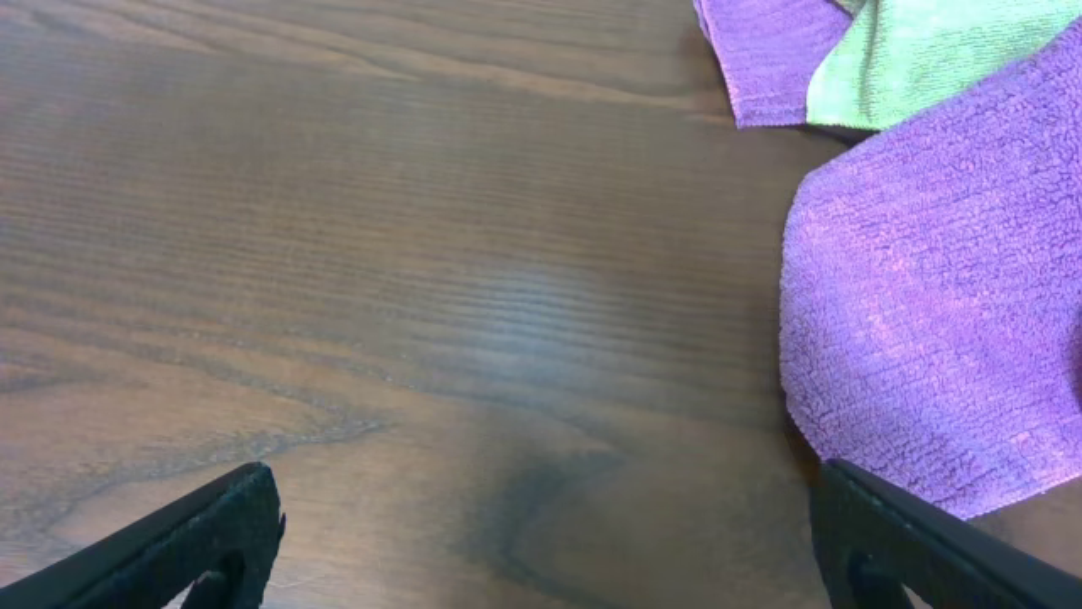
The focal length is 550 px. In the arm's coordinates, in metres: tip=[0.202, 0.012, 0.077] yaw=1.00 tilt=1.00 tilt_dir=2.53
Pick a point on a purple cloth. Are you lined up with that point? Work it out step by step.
Purple cloth: at (947, 322)
Where the gripper would land, going straight down: (516, 568)
Offset right in the image: about 0.166 m
Offset up in the image: about 0.088 m
Image right, in the arm's axes = (cos(yaw), sin(yaw)) = (cos(1.00), sin(1.00)) = (0.540, 0.841)
Image up, in the arm's axes = (-sin(yaw), cos(yaw)) = (-0.841, 0.540)
Move = offset right * image right + offset up * image up = 0.166 * (0.540, 0.841) + 0.088 * (-0.841, 0.540) = (0.016, 0.187) m
Goal = tip + move = (0.202, 0.012) + (0.016, 0.187) = (0.218, 0.199) m
Length of the move = sqrt(0.016^2 + 0.187^2) = 0.188 m
Lined up (within 0.02 m)? 0.188 >= 0.02, so no
